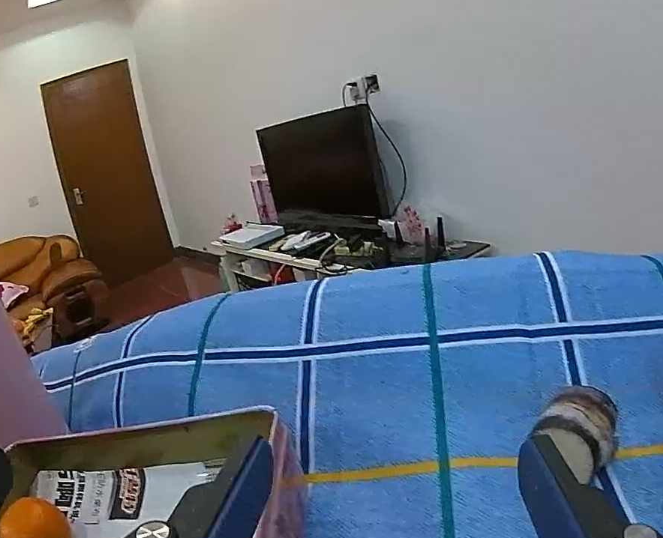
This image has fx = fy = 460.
Need depth of the surface at (380, 242) from the camera. (in metres) Just the number. -> 1.63
Which is further into the scene, the surface at (515, 78) or the surface at (535, 449)? -> surface at (515, 78)
If you measured from the camera, would the surface at (250, 78) or the surface at (191, 533) be closer? -> surface at (191, 533)
how far away is the surface at (558, 485) from the camera in this shot
(in metres) Just the number. -> 0.08
I need the actual distance from the surface at (380, 242) to the surface at (558, 485), not the on-screen one. (in metres) Just the number. -> 1.56
What's the depth of the surface at (136, 293) in this frame, in metres? Just the number. -> 3.67
Can you measure the surface at (191, 533) to the surface at (250, 78), in metres? Just the number. -> 2.60
